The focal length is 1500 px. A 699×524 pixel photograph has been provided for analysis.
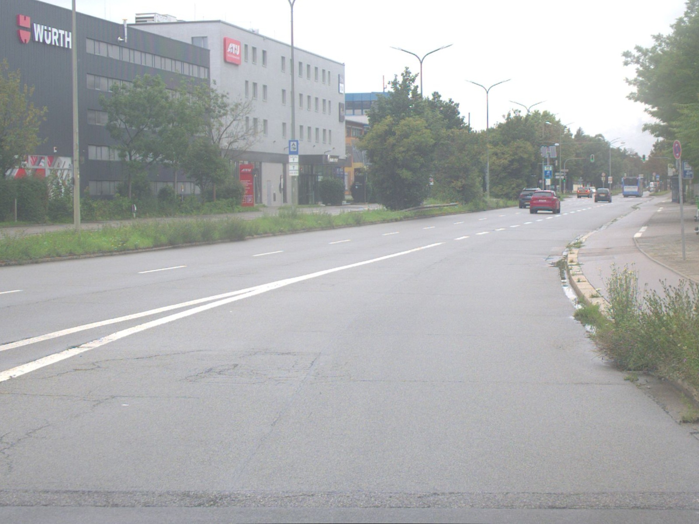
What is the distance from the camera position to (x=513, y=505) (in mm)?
7816

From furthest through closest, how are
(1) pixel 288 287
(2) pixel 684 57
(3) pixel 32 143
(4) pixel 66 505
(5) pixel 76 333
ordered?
1. (3) pixel 32 143
2. (2) pixel 684 57
3. (1) pixel 288 287
4. (5) pixel 76 333
5. (4) pixel 66 505

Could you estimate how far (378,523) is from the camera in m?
7.47

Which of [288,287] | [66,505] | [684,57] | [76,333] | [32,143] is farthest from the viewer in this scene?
[32,143]

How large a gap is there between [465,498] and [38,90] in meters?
70.1

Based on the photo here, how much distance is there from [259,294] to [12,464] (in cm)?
1556

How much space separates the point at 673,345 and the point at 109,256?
24.6 meters

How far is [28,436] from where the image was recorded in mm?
10052

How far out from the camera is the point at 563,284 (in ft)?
91.7

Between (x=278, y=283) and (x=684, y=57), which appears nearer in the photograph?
(x=278, y=283)

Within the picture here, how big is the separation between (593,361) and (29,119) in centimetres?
6413

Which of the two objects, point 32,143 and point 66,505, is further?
point 32,143

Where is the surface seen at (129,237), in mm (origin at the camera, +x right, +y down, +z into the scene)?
(-5930, -651, 40280)

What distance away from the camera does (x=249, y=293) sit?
24.5m

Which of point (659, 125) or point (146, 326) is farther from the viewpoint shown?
point (659, 125)

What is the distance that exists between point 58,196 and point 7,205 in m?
3.49

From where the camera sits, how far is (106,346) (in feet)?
52.7

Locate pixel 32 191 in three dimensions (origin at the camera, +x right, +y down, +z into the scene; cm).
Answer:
(-1589, -349, 7522)

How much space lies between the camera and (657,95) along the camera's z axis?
232ft

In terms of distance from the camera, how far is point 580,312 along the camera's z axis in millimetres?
21567

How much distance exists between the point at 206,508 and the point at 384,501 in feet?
3.08

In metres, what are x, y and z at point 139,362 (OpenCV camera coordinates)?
(-2.06, 0.98, 14.68)

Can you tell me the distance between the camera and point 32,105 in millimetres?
76132
